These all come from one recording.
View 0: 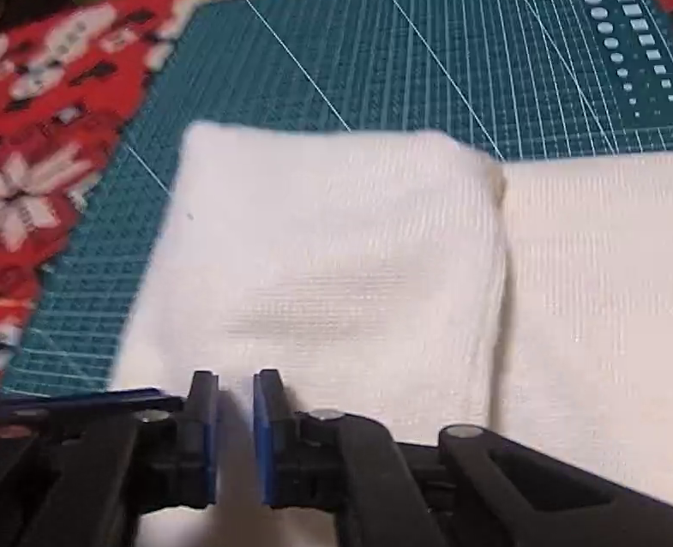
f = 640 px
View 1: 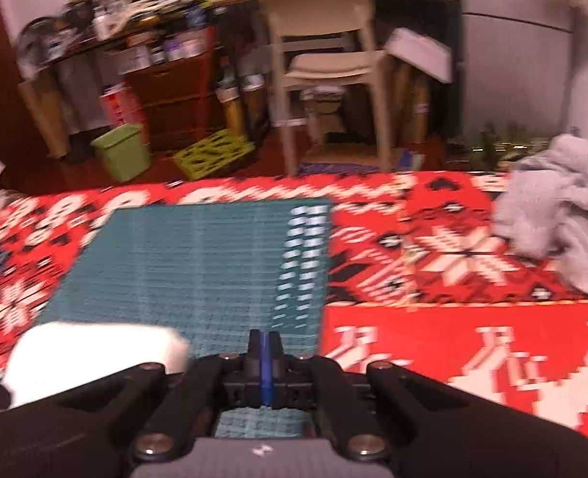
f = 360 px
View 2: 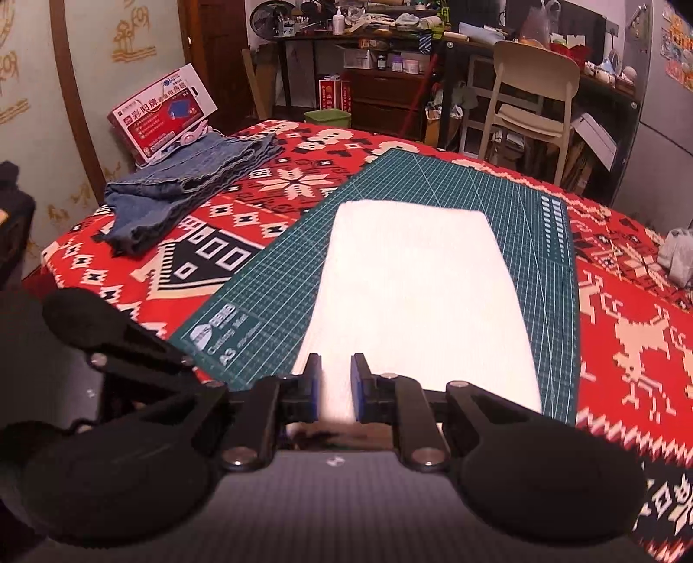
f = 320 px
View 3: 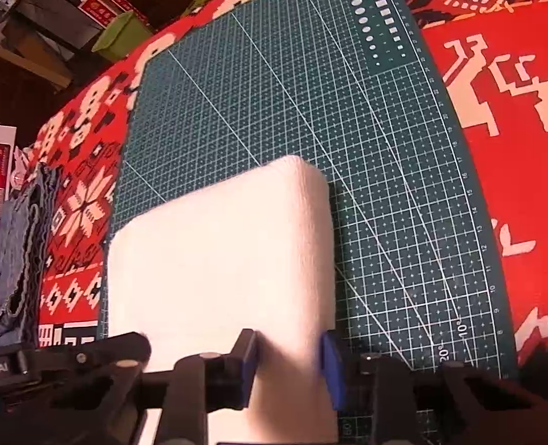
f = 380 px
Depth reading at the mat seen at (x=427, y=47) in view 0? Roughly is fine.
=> roughly 311 mm
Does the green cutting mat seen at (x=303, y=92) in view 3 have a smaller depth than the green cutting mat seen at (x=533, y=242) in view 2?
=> yes
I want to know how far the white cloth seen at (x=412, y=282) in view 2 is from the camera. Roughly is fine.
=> roughly 194 mm
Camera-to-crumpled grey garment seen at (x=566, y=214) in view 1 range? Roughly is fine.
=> roughly 266 mm
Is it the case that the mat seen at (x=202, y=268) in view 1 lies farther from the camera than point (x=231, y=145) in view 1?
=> no
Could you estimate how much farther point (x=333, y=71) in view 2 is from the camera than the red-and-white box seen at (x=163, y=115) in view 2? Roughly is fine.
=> roughly 736 mm
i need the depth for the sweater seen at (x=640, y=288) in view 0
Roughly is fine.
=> roughly 178 mm
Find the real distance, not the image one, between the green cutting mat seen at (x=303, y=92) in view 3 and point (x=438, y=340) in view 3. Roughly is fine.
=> roughly 191 mm
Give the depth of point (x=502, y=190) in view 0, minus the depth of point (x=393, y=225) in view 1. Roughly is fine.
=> -150 mm
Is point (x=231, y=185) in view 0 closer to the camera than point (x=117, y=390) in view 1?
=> no
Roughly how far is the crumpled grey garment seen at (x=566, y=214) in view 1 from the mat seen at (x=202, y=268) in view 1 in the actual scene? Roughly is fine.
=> roughly 360 mm
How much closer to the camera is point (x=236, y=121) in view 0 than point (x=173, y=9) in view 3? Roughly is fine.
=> 1277 mm
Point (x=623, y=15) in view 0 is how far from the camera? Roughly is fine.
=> roughly 285 mm
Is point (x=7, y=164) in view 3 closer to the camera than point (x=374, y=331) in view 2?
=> no
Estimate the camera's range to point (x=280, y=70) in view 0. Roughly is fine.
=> roughly 335 mm
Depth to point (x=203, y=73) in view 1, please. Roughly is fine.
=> roughly 1523 mm
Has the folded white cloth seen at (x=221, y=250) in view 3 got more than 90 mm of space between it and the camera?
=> yes
